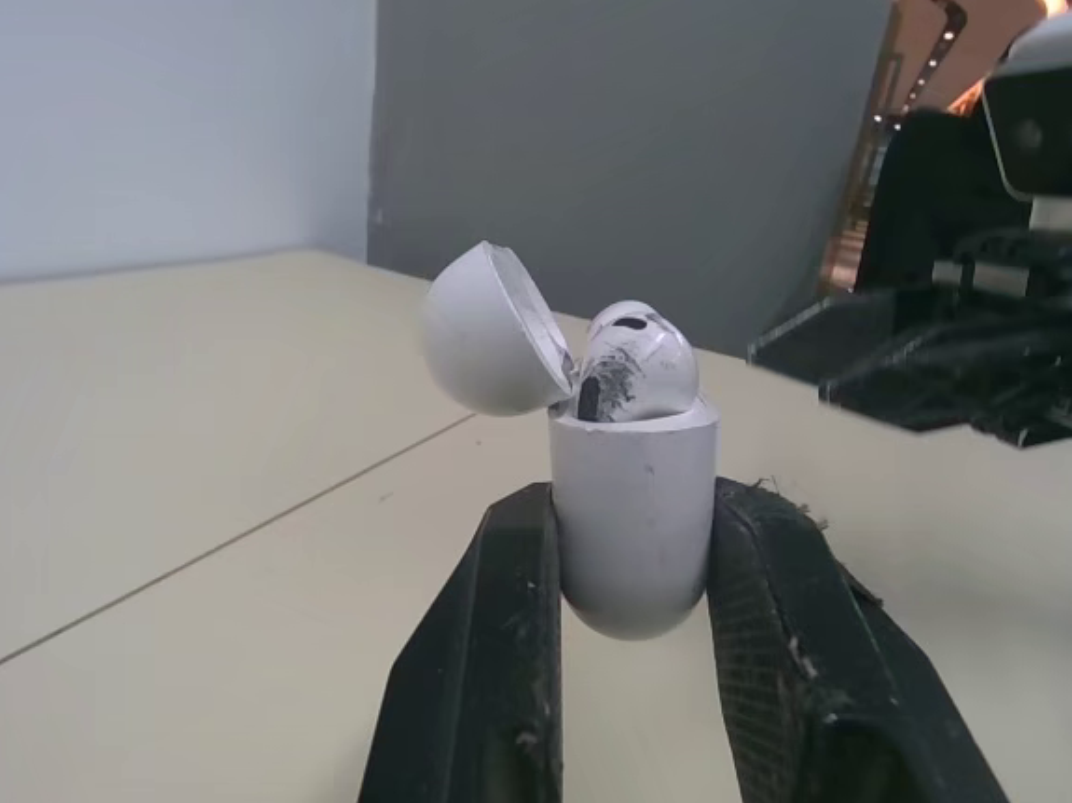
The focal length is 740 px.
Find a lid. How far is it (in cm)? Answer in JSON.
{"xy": [494, 351], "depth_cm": 8.7}
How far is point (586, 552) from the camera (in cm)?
8.3
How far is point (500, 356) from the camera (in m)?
0.087
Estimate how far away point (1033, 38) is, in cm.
18.1
